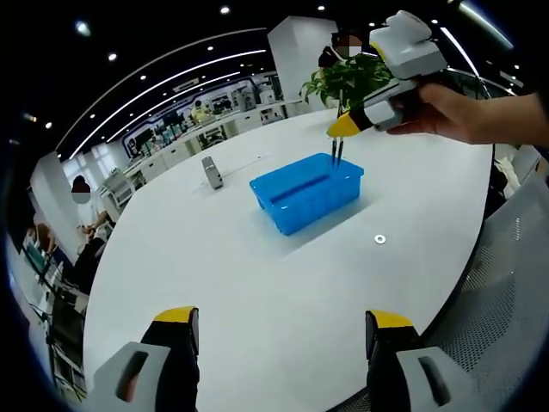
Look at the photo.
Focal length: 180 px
Operator: distance camera the point at (369, 213)
Robot: 25.7 cm
Operator: What's the depth to the point at (242, 318)?
Robot: 17.9 cm
Operator: What distance is the point at (299, 108) from the camera at?
Robot: 293.4 cm
